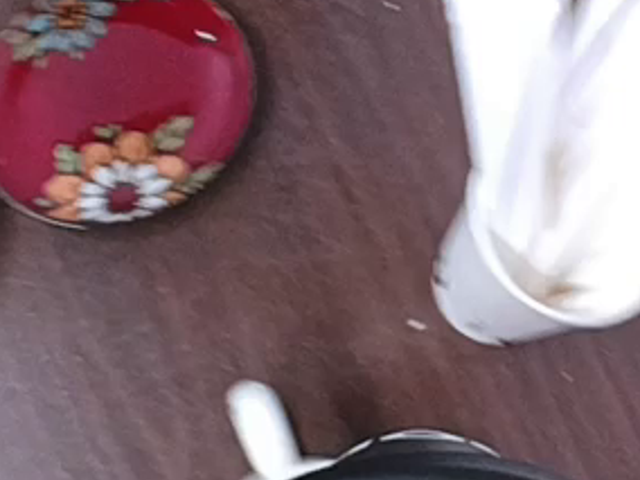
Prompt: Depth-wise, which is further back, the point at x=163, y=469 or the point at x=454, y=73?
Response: The point at x=454, y=73

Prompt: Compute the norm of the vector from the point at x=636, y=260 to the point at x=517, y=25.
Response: About 0.124m

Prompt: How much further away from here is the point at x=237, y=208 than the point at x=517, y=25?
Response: About 0.182m

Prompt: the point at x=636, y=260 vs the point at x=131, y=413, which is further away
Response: The point at x=131, y=413

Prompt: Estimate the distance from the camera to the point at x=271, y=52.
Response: About 0.437m

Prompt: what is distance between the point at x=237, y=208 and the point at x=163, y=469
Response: About 0.139m

